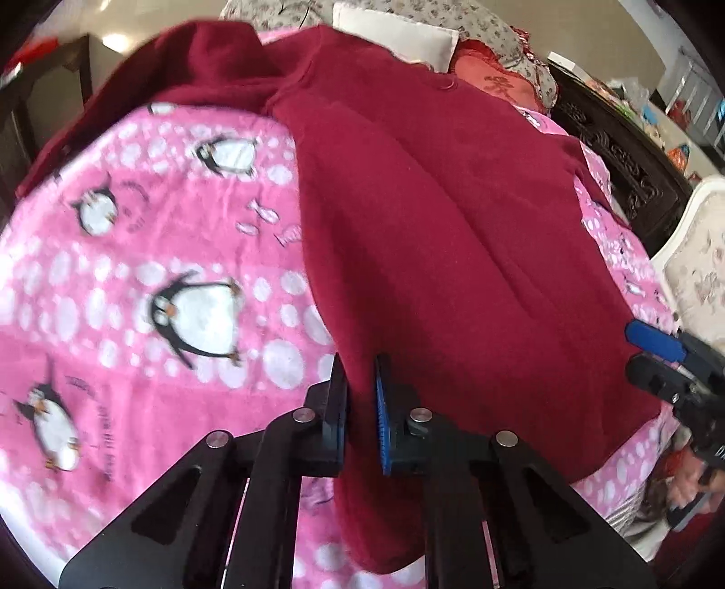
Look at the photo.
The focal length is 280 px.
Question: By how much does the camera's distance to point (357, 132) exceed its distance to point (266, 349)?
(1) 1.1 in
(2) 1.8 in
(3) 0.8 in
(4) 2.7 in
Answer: (4)

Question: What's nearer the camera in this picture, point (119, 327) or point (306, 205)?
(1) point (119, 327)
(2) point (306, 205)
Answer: (1)

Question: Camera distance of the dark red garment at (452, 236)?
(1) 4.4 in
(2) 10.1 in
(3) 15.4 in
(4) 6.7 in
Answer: (4)

